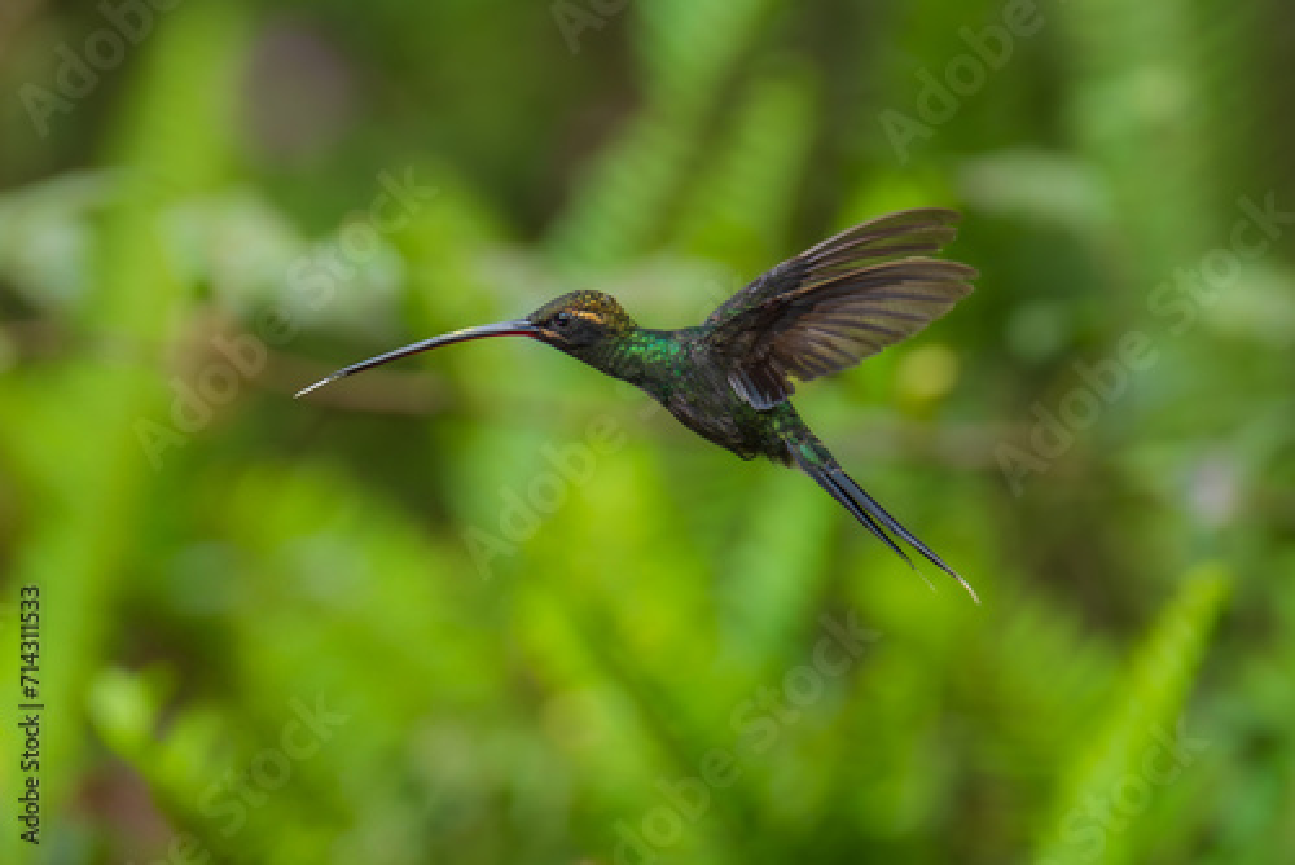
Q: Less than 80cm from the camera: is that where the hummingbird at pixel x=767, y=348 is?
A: yes
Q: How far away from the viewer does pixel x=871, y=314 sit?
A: 42cm
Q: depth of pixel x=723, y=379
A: 41cm
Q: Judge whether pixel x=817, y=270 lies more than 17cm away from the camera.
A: yes
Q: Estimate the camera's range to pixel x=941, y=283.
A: 39cm
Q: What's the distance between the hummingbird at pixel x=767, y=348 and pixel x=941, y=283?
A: 4cm
